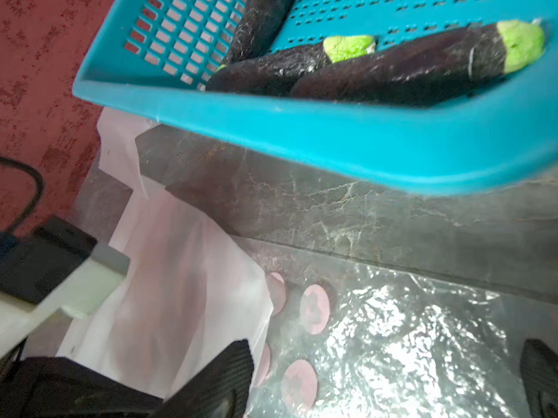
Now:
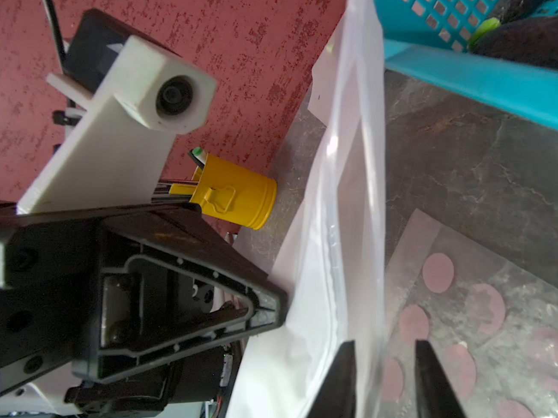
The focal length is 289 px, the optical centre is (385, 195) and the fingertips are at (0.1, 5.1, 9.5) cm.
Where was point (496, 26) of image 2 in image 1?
[220, 69]
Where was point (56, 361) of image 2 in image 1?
out of view
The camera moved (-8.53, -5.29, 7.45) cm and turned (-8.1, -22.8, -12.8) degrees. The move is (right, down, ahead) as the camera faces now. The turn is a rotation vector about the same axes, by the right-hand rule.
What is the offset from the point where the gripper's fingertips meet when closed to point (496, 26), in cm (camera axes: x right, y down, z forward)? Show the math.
Same point in image 1: (220, 69)
Lens distortion: small
Corrected for the turn = (220, 69) rotated by (8.1, 22.8, 12.8) degrees = (376, 15)
Shift in x = 376 - 496 = -120 px
Pixels from centre = 376 - 385 = -9 px
Depth = (focal length * move right - pixels from centre * move ahead) / shift = (289 * (-8.53) - (-9) * 7.45) / (-120) = (-2465.17 - (-67.05)) / (-120) = -2398.12 / (-120) = 20.0 cm
Right of the camera ≈ 7.7 cm
Down from the camera ≈ -10.9 cm
From the fingertips = (right, down, depth) - fingertips = (7.7, -10.9, 20.0) - (0.1, 5.1, 9.5) = (7.6, -16.0, 10.5) cm
Between the fingers? no
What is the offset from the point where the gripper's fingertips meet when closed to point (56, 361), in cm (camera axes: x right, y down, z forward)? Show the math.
Same point in image 1: out of view, so can't triangulate
Estimated depth ≈ 11.9 cm
Right of the camera ≈ -13.6 cm
Down from the camera ≈ 6.4 cm
From the fingertips = (right, down, depth) - fingertips = (-13.6, 6.4, 11.9) - (0.1, 5.1, 9.5) = (-13.7, 1.3, 2.4) cm
Between the fingers? no
